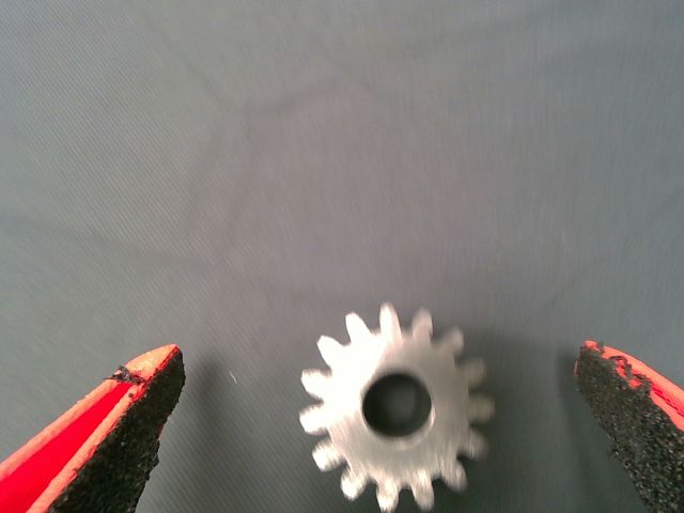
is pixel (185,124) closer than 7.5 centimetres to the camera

no

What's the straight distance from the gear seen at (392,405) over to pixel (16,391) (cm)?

approximately 10.3 centimetres

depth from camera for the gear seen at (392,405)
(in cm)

approximately 10.6 centimetres

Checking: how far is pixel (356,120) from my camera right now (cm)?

approximately 12.8 centimetres

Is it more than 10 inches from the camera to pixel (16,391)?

no

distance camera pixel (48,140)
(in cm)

approximately 12.8 centimetres

